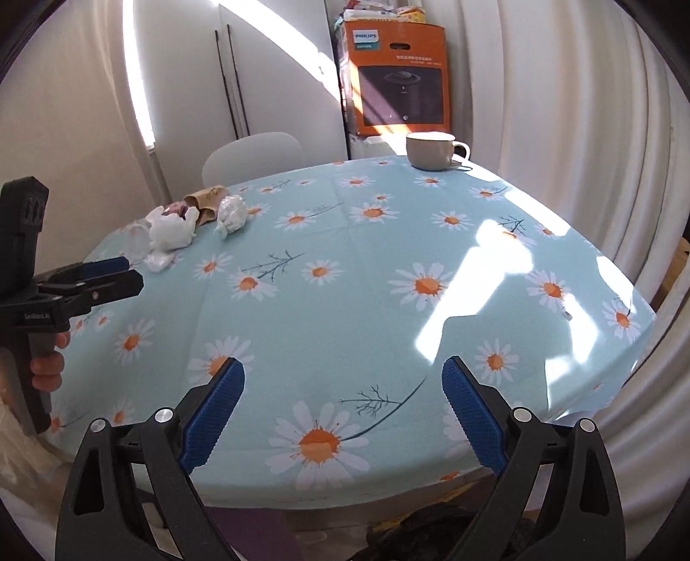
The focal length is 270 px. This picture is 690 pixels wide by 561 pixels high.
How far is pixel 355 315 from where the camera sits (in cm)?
21.2

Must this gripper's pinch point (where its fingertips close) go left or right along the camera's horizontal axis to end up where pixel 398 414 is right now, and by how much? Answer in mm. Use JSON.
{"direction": "right", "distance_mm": 35}

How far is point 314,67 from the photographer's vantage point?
0.93 m

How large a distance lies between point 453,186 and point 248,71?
1141 mm

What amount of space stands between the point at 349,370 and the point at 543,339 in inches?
6.13

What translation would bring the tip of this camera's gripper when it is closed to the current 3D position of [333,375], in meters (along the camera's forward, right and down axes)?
(0.044, -0.005, 0.022)

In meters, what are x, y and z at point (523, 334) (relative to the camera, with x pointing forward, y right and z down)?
(0.170, 0.146, 0.036)

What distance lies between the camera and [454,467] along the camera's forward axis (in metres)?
0.12

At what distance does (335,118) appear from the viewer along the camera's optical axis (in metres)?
1.12

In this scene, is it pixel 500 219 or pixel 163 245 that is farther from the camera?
pixel 163 245

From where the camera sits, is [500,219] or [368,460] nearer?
[368,460]

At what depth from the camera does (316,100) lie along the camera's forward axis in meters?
1.04

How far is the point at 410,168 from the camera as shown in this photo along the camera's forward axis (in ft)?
1.58

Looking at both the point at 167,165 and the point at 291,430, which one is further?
the point at 167,165

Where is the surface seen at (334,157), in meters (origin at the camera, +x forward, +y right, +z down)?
(1.251, -0.023, -0.676)

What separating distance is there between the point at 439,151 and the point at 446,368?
17.81 inches

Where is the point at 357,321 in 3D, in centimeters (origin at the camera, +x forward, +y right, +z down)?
(20.6, 1.4, 2.6)

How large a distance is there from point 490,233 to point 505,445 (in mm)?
282

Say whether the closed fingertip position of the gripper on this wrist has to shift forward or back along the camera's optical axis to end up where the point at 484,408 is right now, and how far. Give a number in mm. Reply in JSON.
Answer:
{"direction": "back", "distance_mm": 56}

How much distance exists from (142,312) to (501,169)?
3.581 feet

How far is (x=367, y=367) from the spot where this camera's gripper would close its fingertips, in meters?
0.05

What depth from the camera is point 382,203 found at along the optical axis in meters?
0.36

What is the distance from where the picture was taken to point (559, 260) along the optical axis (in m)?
0.23

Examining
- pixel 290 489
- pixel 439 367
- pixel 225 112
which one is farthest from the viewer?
pixel 225 112

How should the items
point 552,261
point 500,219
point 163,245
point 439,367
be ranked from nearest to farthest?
point 439,367
point 552,261
point 500,219
point 163,245

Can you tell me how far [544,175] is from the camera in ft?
1.92

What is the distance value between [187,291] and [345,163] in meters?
0.44
